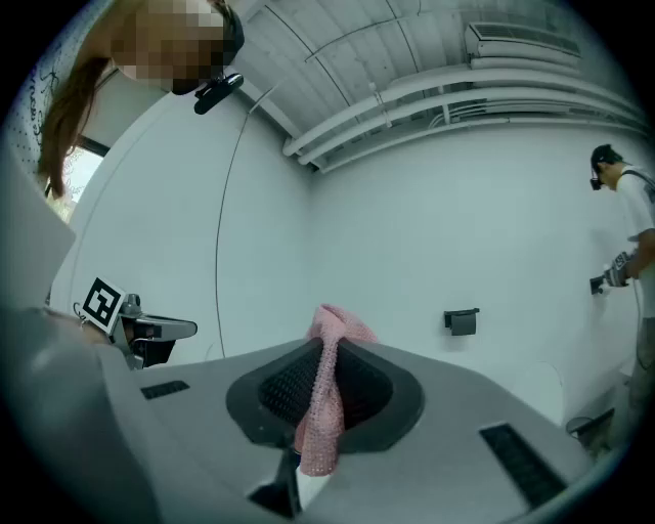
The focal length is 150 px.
the dark wall holder at x=463, y=320 vs pixel x=294, y=306, which is further away
Answer:
I think pixel x=294, y=306.
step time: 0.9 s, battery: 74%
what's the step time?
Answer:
0.9 s
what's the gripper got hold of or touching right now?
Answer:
it's touching a pink textured cloth.
How far are pixel x=215, y=324 and the dark wall holder at x=463, y=320 from each other? No need to be exact.
Answer:
Around 1.31 meters, point to point.
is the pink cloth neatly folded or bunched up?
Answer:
it's bunched up and hanging loosely.
Which is further into the scene, the pink cloth at x=325, y=389 or pixel x=215, y=324?
Answer:
It would be pixel x=215, y=324.
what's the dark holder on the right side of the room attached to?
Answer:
the white wall
